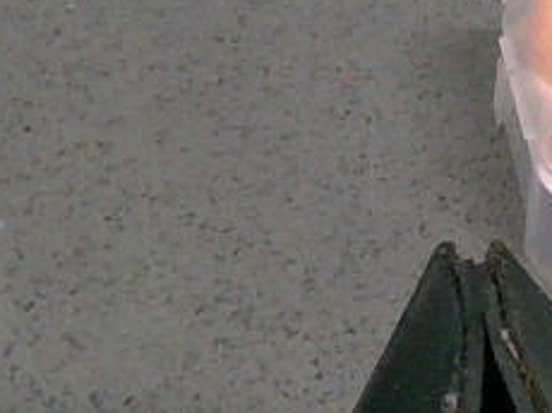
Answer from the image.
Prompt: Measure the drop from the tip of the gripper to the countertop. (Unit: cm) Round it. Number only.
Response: 11

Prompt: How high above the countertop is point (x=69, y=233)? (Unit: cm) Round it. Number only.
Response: 0

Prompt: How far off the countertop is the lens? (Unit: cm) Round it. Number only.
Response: 18

